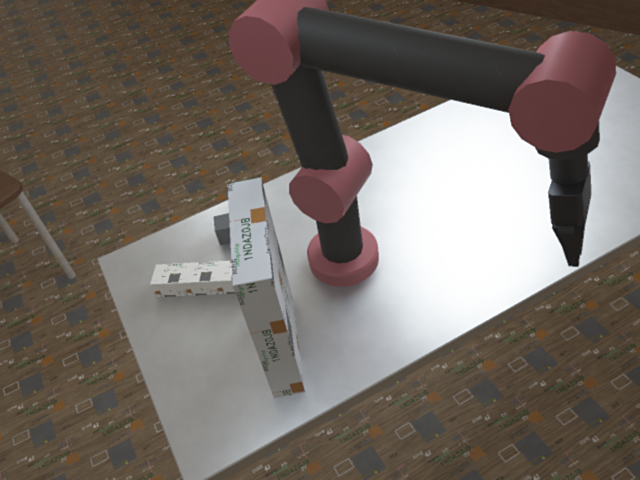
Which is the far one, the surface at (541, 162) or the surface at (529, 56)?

the surface at (541, 162)

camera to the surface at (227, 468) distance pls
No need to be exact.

36 in

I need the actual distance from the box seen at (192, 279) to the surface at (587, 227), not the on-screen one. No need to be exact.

28 in

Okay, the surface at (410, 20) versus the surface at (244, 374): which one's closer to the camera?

the surface at (244, 374)

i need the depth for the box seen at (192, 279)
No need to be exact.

44 in

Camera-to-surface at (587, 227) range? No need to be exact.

44 in

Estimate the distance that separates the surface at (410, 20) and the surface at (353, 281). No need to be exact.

104 in

